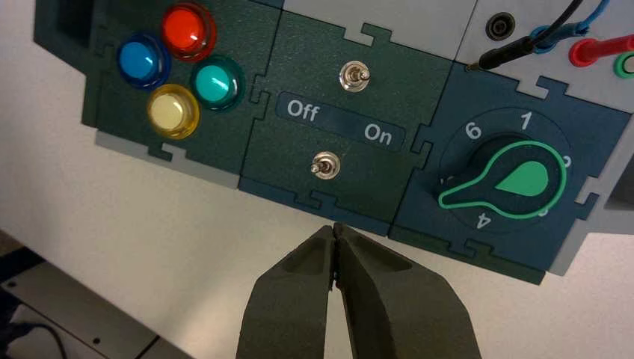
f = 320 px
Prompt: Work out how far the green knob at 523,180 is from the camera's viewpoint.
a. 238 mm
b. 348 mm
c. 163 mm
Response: c.

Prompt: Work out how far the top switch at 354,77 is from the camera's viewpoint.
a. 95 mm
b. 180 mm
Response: b.

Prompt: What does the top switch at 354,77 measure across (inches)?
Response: 0.7 in

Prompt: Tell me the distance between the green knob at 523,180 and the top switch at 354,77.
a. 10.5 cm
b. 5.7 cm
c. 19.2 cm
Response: a.

